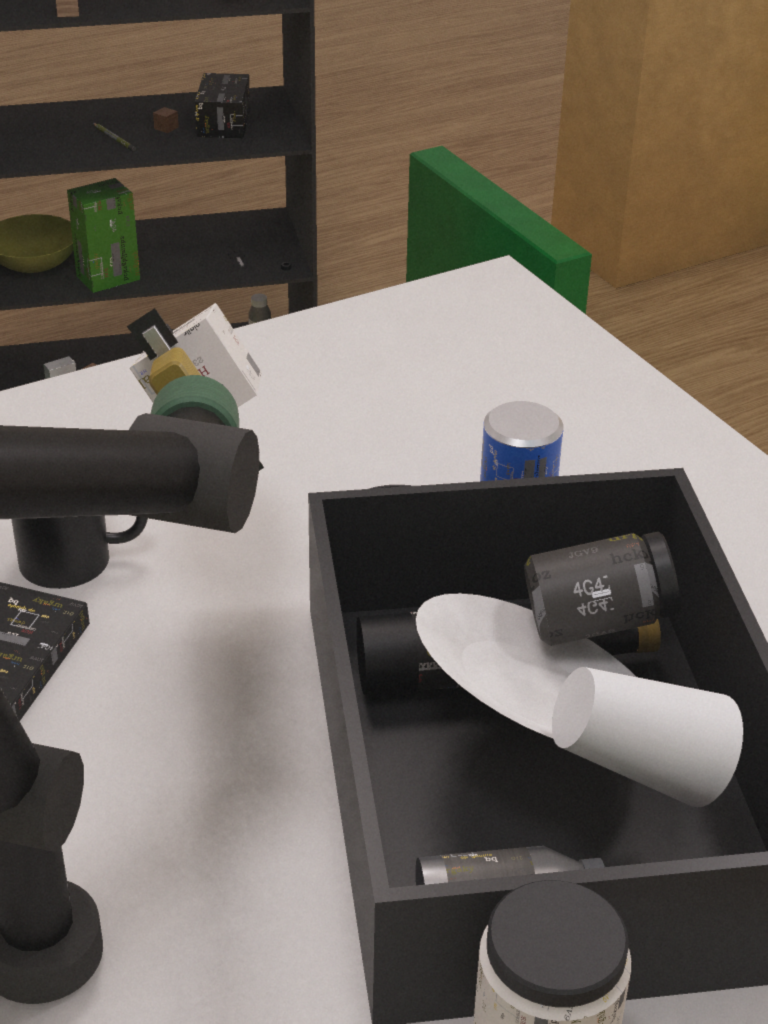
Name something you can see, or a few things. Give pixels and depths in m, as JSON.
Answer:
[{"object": "cup", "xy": [651, 732], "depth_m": 1.004}]

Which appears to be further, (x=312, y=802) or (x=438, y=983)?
(x=312, y=802)

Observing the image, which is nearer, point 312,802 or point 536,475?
point 312,802

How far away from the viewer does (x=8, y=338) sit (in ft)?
10.102

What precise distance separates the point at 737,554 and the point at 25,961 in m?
0.698

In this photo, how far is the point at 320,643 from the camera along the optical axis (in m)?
1.220

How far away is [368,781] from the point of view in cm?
100.2

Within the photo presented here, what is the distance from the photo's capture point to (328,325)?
167.6cm

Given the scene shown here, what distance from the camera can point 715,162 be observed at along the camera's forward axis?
3214 millimetres

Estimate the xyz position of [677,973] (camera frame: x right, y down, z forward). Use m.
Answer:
(0.185, 0.291, 1.009)

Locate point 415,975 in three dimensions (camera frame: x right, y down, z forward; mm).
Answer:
(19, 282, 974)

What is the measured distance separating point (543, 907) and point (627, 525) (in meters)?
0.456

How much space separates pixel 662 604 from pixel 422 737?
8.04 inches

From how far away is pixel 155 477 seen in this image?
0.850 m

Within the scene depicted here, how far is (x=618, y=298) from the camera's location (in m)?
3.240

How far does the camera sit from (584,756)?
1017 mm

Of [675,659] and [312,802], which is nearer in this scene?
[312,802]

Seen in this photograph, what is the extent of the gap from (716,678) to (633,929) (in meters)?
0.276
